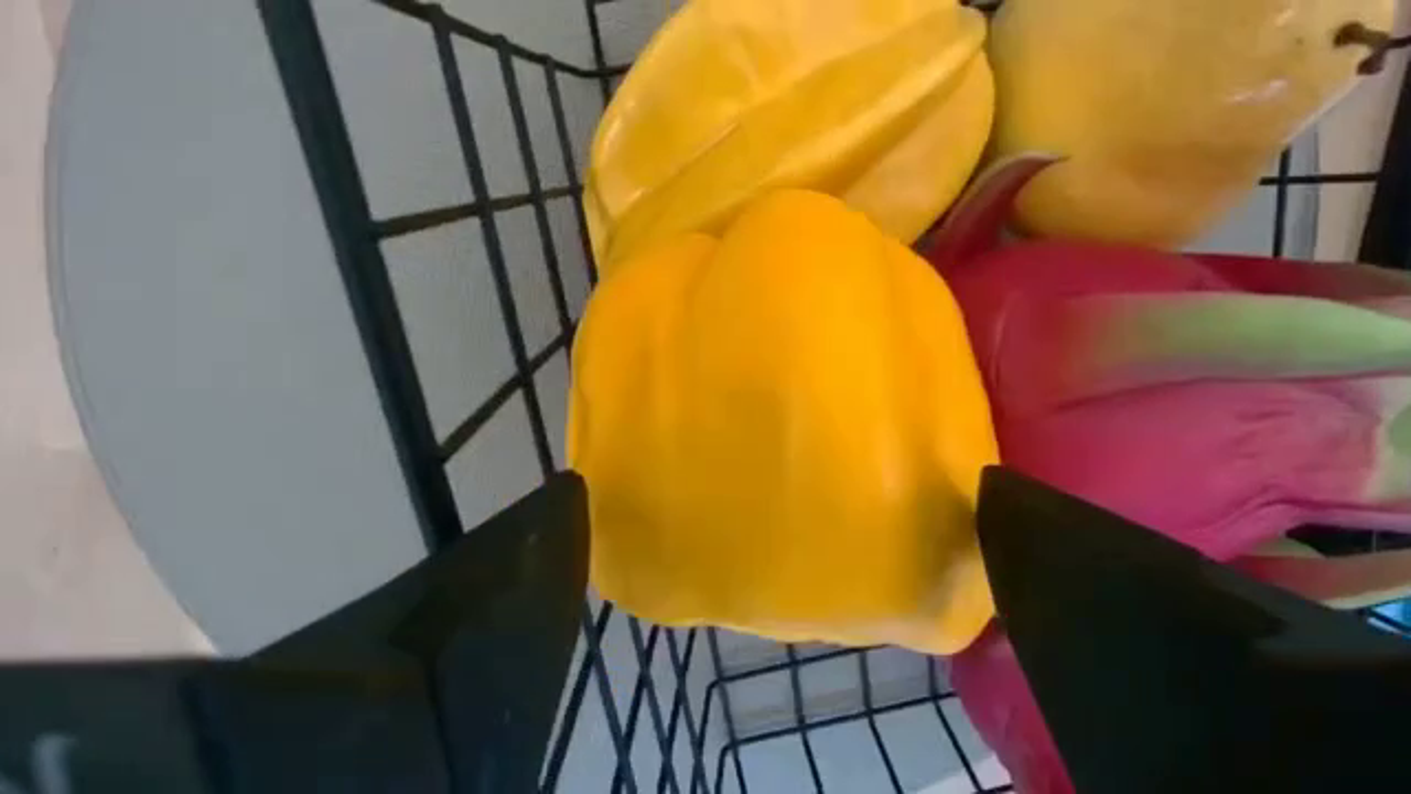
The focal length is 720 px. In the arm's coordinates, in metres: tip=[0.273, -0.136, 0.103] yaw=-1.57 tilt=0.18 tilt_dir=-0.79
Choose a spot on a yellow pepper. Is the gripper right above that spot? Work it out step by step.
Yellow pepper: pixel (772, 420)
Where the gripper would land: (770, 518)
Gap right in the picture ~ 0.001 m
Gap up in the picture ~ 0.015 m
Picture right, in the arm's axes = (cos(yaw), sin(yaw)) = (cos(-1.57), sin(-1.57)) = (0.001, -1.000)
Picture up, in the arm's axes = (-sin(yaw), cos(yaw)) = (1.000, 0.001)
Move = gap right * picture right + gap up * picture up = 0.001 * (0.001, -1.000) + 0.015 * (1.000, 0.001) = (0.015, -0.001) m
Goal = tip + move = (0.273, -0.136) + (0.015, -0.001) = (0.288, -0.137) m
Length of the move = sqrt(0.015**2 + (-0.001)**2) = 0.015 m
Lined up (within 0.02 m)? 0.015 < 0.02, so yes
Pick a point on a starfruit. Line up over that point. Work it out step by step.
Starfruit: pixel (772, 100)
Where the gripper would land: (770, 518)
Gap right in the picture ~ 0.014 m
Gap up in the picture ~ 0.070 m
Picture right, in the arm's axes = (cos(yaw), sin(yaw)) = (cos(-1.57), sin(-1.57)) = (0.001, -1.000)
Picture up, in the arm's axes = (-sin(yaw), cos(yaw)) = (1.000, 0.001)
Move = gap right * picture right + gap up * picture up = 0.014 * (0.001, -1.000) + 0.070 * (1.000, 0.001) = (0.070, -0.014) m
Goal = tip + move = (0.273, -0.136) + (0.070, -0.014) = (0.343, -0.150) m
Length of the move = sqrt(0.070**2 + (-0.014)**2) = 0.071 m
Lined up already (within 0.02 m)? 0.071 >= 0.02, so no
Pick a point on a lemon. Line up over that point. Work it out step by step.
Lemon: pixel (1169, 100)
Where the gripper would land: (770, 518)
Gap right in the picture ~ 0.094 m
Gap up in the picture ~ 0.069 m
Picture right, in the arm's axes = (cos(yaw), sin(yaw)) = (cos(-1.57), sin(-1.57)) = (0.001, -1.000)
Picture up, in the arm's axes = (-sin(yaw), cos(yaw)) = (1.000, 0.001)
Move = gap right * picture right + gap up * picture up = 0.094 * (0.001, -1.000) + 0.069 * (1.000, 0.001) = (0.069, -0.094) m
Goal = tip + move = (0.273, -0.136) + (0.069, -0.094) = (0.342, -0.230) m
Length of the move = sqrt(0.069**2 + (-0.094)**2) = 0.117 m
Lined up already (within 0.02 m)? 0.117 >= 0.02, so no
